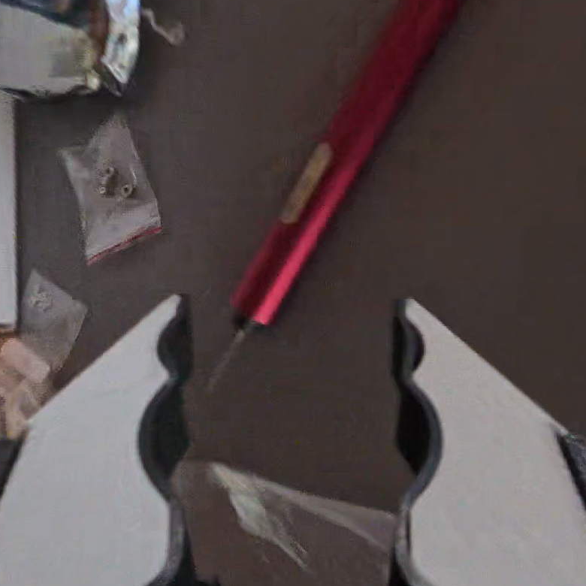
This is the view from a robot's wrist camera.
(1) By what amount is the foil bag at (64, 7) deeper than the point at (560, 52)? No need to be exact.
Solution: Roughly 7cm farther from the camera.
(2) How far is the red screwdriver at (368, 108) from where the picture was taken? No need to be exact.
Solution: 22cm, roughly.
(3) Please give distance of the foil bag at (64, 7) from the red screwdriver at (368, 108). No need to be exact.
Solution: About 15cm apart.
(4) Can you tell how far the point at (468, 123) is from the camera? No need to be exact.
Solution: Maybe 22cm.
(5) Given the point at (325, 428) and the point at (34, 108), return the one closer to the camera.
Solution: The point at (325, 428), by the look of it.
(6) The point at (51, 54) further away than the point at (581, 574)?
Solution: Yep
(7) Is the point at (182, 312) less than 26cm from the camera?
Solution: Yep
